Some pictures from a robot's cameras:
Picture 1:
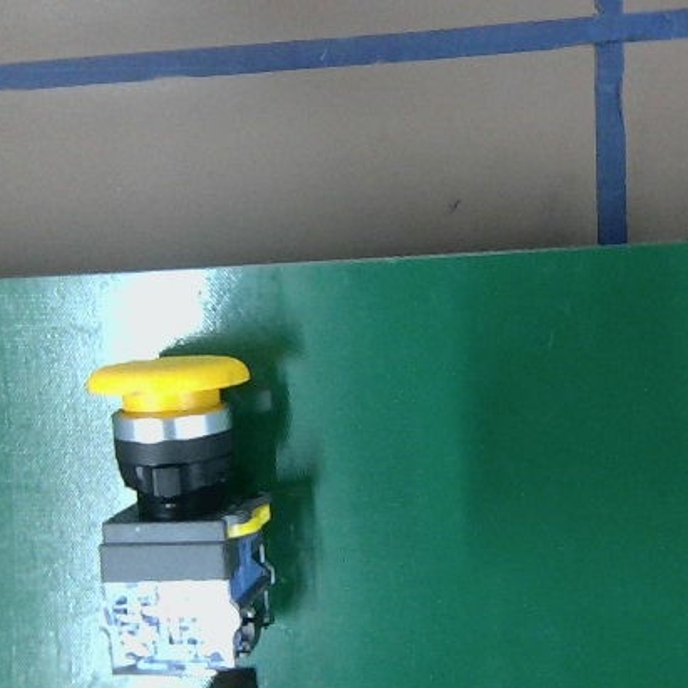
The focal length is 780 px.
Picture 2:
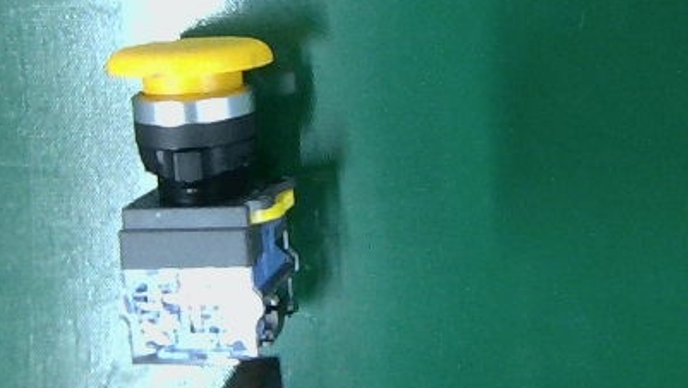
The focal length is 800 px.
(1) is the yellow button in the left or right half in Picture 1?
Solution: Left
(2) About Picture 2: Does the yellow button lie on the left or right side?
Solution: Left
